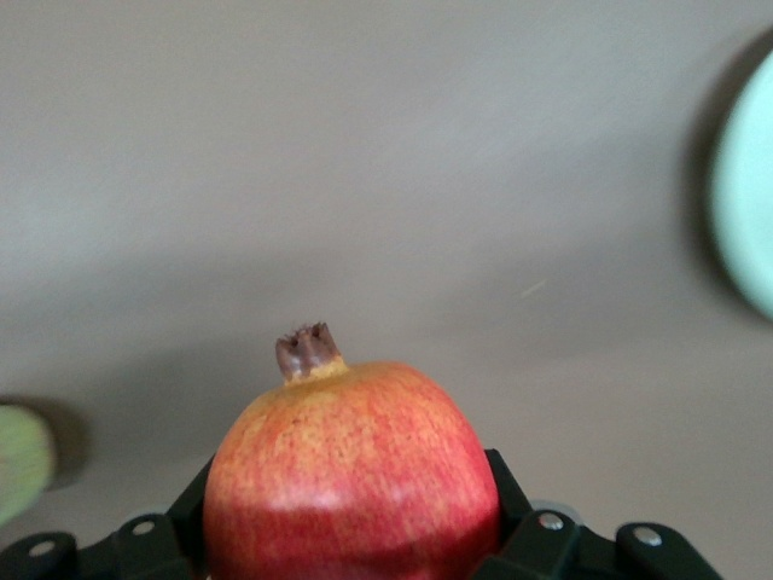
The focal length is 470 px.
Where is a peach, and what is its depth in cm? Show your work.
Pixel: (18, 459)
Endpoints: (28, 410), (28, 508)
Apparent span = 508 - 410 = 98 px
True span: about 6.1 cm
Depth = focal length * true span / apparent span = 470 * 6.1 / 98 = 29.3 cm
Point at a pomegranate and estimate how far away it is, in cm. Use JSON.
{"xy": [352, 473], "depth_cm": 10.0}
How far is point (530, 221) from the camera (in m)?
0.318
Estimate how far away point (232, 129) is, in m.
0.293
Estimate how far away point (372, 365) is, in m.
0.132
